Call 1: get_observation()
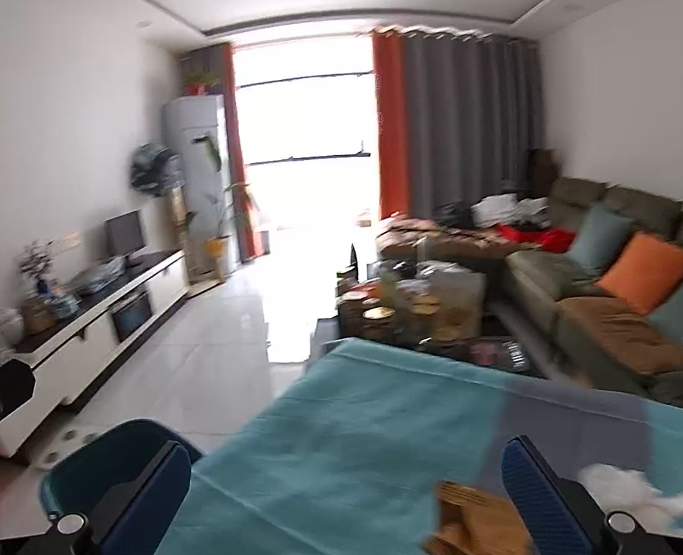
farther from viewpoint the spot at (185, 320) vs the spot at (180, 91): the spot at (180, 91)
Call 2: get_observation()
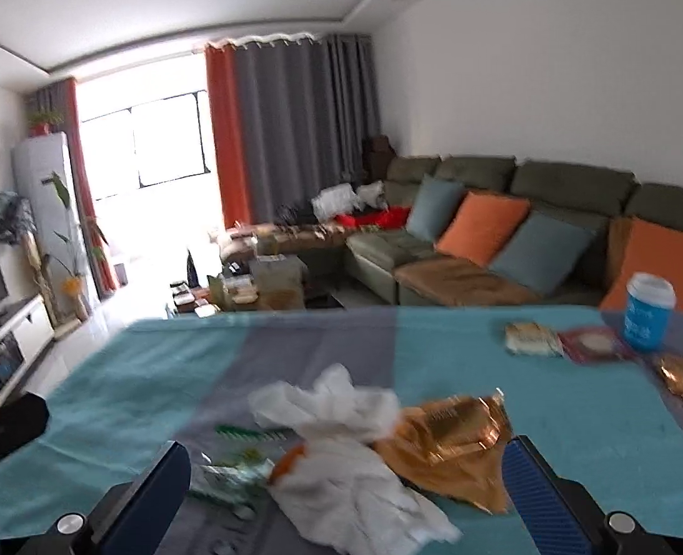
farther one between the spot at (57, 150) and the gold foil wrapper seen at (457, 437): the spot at (57, 150)
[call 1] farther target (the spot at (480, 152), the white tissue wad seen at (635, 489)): the spot at (480, 152)
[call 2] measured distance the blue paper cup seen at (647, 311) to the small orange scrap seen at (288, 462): 37 cm
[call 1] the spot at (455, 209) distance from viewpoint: 295 cm
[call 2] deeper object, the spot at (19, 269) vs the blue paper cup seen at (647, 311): the spot at (19, 269)
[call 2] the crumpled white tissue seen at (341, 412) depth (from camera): 23 cm
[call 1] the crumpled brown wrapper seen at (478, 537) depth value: 19 cm
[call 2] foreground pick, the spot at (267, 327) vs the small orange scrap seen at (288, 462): the small orange scrap seen at (288, 462)
